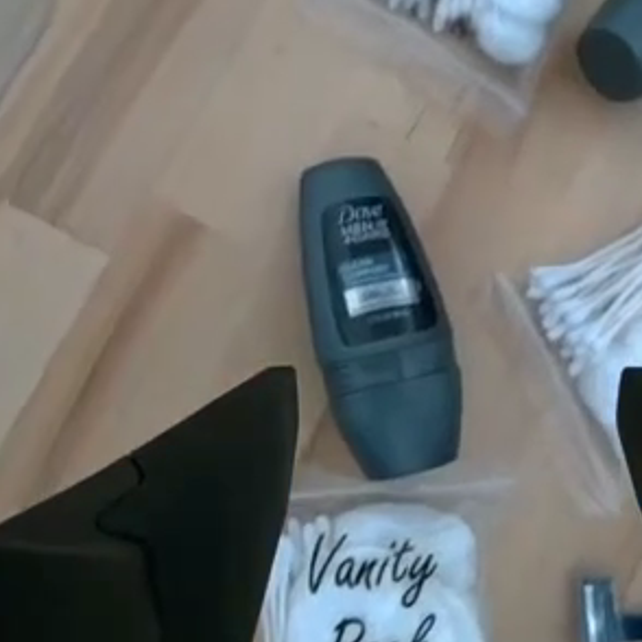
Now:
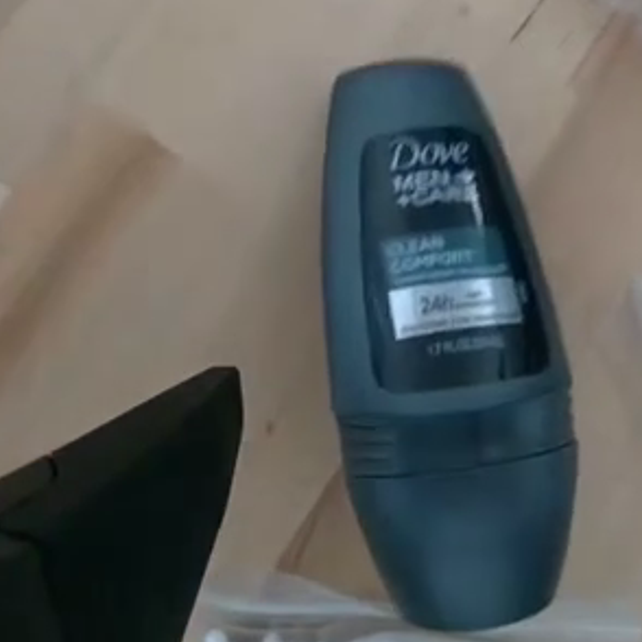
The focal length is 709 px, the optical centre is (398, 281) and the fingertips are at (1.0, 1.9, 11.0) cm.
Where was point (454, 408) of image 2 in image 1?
[385, 350]
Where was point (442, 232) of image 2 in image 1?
[371, 256]
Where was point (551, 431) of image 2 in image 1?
[442, 359]
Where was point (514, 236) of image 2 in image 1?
[412, 255]
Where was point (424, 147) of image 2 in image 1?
[357, 209]
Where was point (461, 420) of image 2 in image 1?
[389, 356]
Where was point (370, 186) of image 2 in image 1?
[328, 234]
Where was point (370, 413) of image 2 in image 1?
[338, 360]
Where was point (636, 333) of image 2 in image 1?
[500, 307]
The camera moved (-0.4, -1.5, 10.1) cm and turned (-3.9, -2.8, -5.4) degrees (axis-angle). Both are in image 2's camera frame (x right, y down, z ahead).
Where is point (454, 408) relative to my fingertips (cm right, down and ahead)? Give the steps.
Match in image 1: (385, 350)
Lens distortion: small
With the camera's turn undone = (385, 350) rotated by (3.9, 2.8, 5.4) degrees = (415, 302)
Disparity in y = 302 − 408 = -106 px
Pixels from centre = 302 − 281 = 21 px
Depth = (focal length × move down − pixels from centre × move ahead) ÷ disparity = (709 × (-1.5) − 21 × 10.1) ÷ (-106) = (-1063.5 − 212.1) ÷ (-106) = -1275.6 ÷ (-106) = 12.0 cm
Right of the camera = (x − centre x) × depth ÷ focal length = (454 − 398) × 12.0 ÷ 709 = 0.9 cm
Down from the camera = (y − centre y) × depth ÷ focal length = (408 − 281) × 12.0 ÷ 709 = 2.1 cm
Offset = (right, down, depth) − fingertips = (0.9, 2.1, 12.0) − (1.0, 1.9, 11.0) = (-0.1, 0.2, 1.0) cm
Between the fingers? maybe
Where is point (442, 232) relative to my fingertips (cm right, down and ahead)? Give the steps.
Match in image 1: (371, 256)
Lens distortion: small
With the camera's turn undone = (371, 256) rotated by (3.9, 2.8, 5.4) degrees = (410, 207)
Disparity in x = 410 − 442 = -32 px
Pixels from centre = 410 − 398 = 12 px
Depth = (focal length × move right − pixels from centre × move ahead) ÷ disparity = (709 × (-0.4) − 12 × 10.1) ÷ (-32) = (-283.6 − 121.2) ÷ (-32) = -404.8 ÷ (-32) = 12.7 cm
Right of the camera = (x − centre x) × depth ÷ focal length = (442 − 398) × 12.7 ÷ 709 = 0.8 cm
Down from the camera = (y − centre y) × depth ÷ focal length = (232 − 281) × 12.7 ÷ 709 = -0.9 cm
Offset = (right, down, depth) − fingertips = (0.8, -0.9, 12.7) − (1.0, 1.9, 11.0) = (-0.2, -2.8, 1.7) cm
Between the fingers? no
